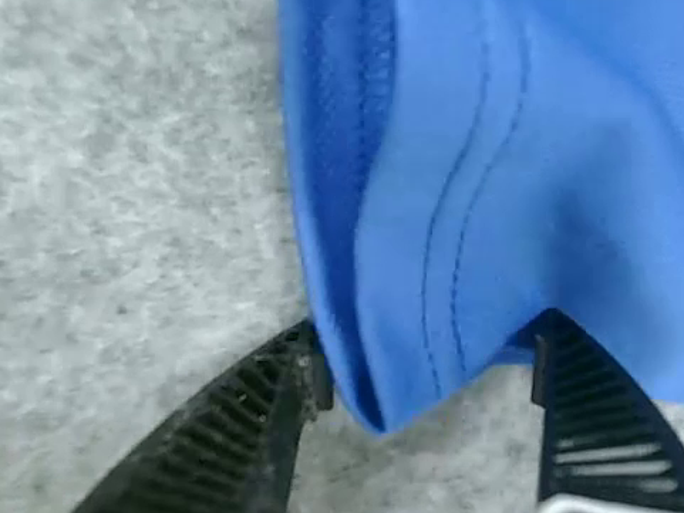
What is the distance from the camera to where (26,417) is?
0.12 meters

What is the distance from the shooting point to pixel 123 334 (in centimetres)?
11.8

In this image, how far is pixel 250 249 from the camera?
0.377 feet

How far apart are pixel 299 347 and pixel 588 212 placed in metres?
0.06

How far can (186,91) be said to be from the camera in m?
0.10

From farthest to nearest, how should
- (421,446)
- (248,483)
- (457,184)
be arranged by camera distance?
(421,446), (457,184), (248,483)

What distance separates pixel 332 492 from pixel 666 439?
8.1 centimetres

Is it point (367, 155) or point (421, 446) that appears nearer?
point (367, 155)

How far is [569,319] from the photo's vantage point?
12.1 centimetres

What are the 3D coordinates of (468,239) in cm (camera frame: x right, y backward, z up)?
(2.3, -11.7, 0.3)

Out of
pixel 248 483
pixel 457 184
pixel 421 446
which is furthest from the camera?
pixel 421 446

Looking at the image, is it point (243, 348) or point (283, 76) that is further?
point (243, 348)

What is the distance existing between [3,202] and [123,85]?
0.086 feet

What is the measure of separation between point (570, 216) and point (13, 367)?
104mm

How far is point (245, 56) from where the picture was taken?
9.9cm

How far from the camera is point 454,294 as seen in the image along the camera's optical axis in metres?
0.12

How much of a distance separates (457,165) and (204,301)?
0.05 meters

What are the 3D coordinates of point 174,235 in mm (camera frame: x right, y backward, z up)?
(-28, -111, 4)

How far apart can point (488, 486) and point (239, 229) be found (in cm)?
9.4

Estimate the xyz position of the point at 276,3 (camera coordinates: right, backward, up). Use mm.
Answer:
(-10, -96, 38)

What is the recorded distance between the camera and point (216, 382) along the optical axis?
106mm

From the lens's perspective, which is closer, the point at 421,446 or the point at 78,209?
the point at 78,209

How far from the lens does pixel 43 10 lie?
91mm
